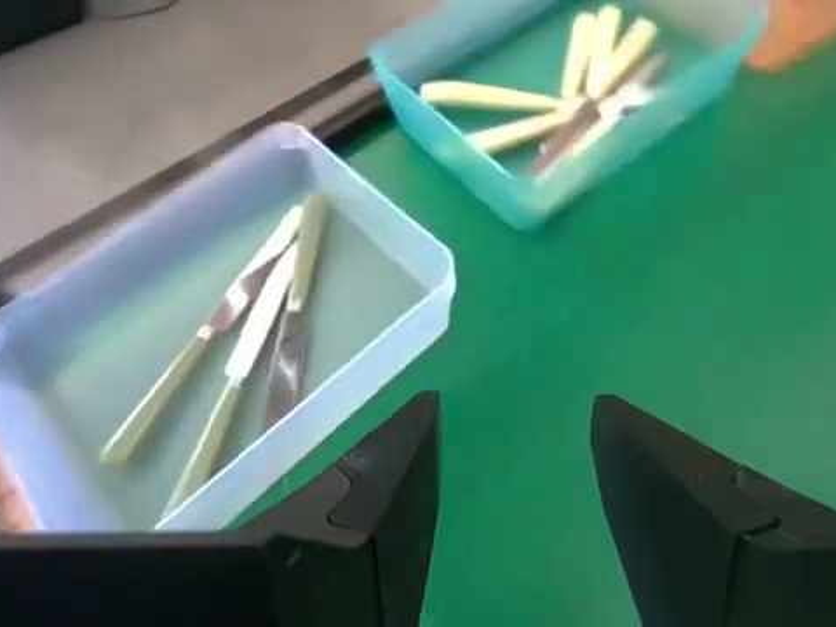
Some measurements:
Which way is the knife near x=242, y=289 from the gripper, left or right? -> left
In the direction the gripper is pointing, how far off is the knife near x=242, y=289? -> 295 millimetres
